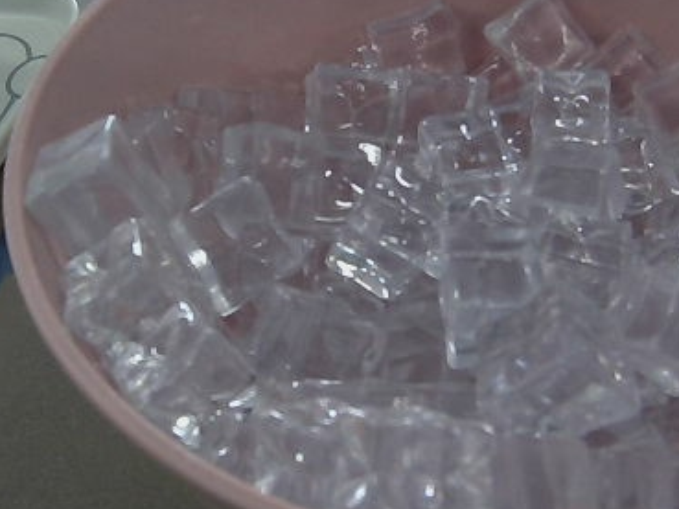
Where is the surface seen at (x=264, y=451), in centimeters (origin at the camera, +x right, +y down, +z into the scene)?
(-1.2, 3.1, 13.6)

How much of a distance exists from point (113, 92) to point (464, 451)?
127mm

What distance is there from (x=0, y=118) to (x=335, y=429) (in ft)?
0.819

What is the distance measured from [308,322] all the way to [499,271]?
43 mm

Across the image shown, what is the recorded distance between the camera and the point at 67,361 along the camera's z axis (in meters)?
0.133

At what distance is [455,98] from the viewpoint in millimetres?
230

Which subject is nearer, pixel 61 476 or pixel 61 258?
pixel 61 258

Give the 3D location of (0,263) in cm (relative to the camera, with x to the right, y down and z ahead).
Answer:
(-11.3, 0.3, 28.1)

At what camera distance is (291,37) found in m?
0.245

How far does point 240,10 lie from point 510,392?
132 millimetres

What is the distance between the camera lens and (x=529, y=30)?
0.238 metres

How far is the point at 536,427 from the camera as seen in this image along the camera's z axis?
0.520 ft

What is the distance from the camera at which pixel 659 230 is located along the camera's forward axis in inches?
7.58

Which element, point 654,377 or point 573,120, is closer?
point 654,377

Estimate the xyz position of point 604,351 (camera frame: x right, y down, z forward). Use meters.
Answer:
(0.050, 0.018, 0.163)

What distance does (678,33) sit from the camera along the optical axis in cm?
23.0

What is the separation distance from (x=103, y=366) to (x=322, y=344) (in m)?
0.058

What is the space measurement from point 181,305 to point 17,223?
0.035 meters

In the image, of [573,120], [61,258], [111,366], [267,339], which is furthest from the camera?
[573,120]

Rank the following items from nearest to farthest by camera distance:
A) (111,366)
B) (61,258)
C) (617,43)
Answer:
1. (111,366)
2. (61,258)
3. (617,43)

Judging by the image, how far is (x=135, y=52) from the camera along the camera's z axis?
0.699ft

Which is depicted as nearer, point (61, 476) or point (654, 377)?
point (654, 377)

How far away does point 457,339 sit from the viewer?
17.5cm
